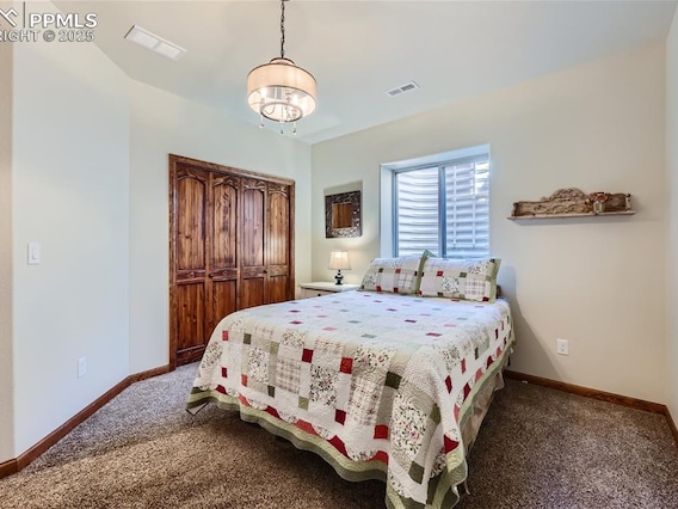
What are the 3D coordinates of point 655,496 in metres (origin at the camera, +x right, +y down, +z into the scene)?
(1.46, 1.11, 1.61)

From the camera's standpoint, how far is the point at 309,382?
1.68 metres

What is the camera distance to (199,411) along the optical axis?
7.87ft

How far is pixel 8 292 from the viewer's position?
171 cm

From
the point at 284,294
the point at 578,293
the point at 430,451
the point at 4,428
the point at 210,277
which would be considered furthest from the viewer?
the point at 284,294

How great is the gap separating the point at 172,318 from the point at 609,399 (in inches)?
146

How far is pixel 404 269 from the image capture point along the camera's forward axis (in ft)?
10.9

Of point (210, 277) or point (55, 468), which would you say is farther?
point (210, 277)

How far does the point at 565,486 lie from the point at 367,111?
11.0 ft

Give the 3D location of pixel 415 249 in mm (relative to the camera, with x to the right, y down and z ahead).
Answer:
(901, -63, 4010)

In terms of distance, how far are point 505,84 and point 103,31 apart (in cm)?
316

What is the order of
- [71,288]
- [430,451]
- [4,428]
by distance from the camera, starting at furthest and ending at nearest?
1. [71,288]
2. [4,428]
3. [430,451]

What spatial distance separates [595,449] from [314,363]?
169 cm

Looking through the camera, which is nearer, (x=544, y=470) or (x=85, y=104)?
(x=544, y=470)

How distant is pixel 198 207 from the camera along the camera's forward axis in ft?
11.3

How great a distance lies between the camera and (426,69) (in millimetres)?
2777

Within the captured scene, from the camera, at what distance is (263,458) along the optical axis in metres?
1.85

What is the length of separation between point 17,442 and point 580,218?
392 centimetres

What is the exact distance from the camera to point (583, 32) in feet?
7.60

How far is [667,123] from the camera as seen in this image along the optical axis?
7.70ft

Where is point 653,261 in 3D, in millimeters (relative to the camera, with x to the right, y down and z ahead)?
(2217, 46, 2458)

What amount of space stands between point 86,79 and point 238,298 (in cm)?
237

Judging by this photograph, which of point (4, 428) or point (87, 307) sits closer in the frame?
point (4, 428)
